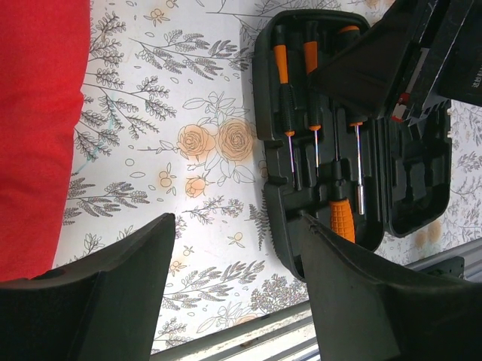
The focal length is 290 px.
required lateral move for the red cloth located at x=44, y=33 = left
closest to claw, the screwdriver located at x=287, y=109 or the tool case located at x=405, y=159 = screwdriver
the red cloth depth along approach from the jaw tips (inches) = 3.6
